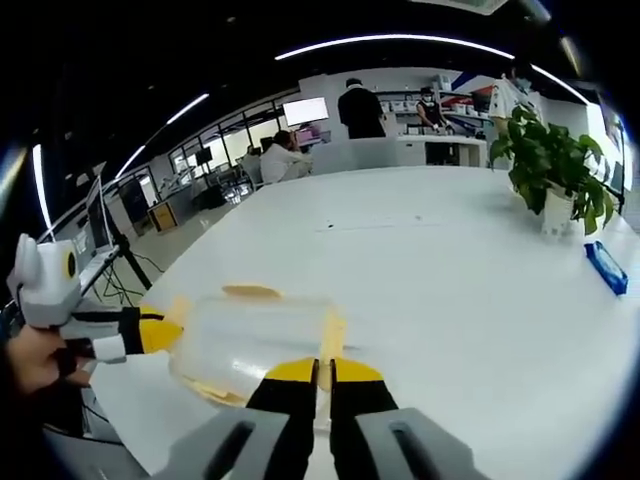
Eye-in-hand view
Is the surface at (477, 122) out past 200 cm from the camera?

Yes

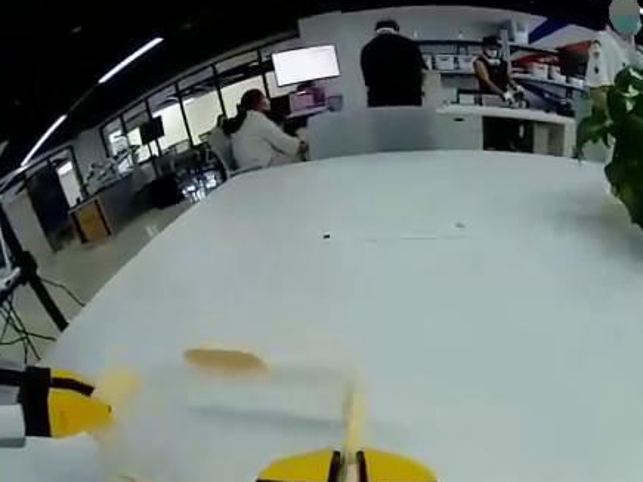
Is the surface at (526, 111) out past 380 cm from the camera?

No

